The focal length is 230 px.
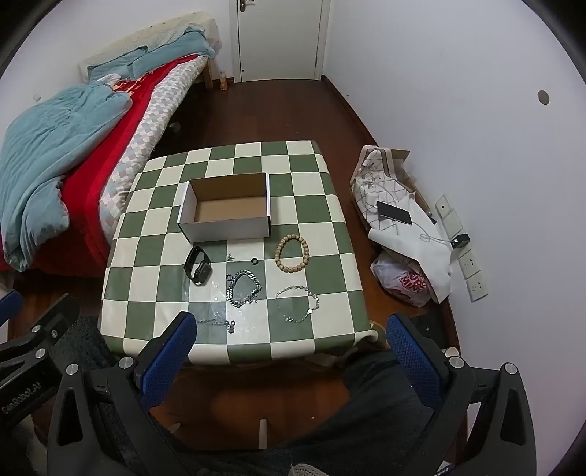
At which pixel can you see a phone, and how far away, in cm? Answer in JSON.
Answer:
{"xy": [395, 213], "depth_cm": 81.7}

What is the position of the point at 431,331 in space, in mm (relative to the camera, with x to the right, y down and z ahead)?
(588, 347, 770)

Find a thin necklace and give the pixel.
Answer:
(218,323)

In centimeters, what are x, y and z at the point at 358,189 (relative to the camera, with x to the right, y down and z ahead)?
(27.7, -24.4, 88.6)

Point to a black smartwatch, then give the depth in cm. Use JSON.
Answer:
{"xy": [198, 266], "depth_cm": 42.5}

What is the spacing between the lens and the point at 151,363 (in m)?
0.062

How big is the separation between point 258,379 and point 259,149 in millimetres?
752

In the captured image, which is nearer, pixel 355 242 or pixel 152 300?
pixel 152 300

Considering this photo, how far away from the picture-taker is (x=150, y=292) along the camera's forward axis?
0.390 metres

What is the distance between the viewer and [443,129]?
674mm

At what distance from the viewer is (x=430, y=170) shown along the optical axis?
820 millimetres

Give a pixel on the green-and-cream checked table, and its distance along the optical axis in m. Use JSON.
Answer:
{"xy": [330, 205], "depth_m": 0.513}

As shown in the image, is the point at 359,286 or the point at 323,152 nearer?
the point at 359,286

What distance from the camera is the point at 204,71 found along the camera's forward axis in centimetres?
160.9

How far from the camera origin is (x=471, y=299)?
0.637 metres

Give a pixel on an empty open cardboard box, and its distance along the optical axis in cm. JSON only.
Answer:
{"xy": [227, 212], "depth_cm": 48.9}

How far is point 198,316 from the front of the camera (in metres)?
0.378

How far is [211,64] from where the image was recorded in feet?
5.251

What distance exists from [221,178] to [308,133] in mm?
1152

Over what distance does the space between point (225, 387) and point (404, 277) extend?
75.7cm

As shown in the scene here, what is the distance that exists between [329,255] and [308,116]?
1.478 metres

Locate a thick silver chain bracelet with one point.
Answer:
(244,288)

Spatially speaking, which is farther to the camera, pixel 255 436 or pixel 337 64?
pixel 337 64
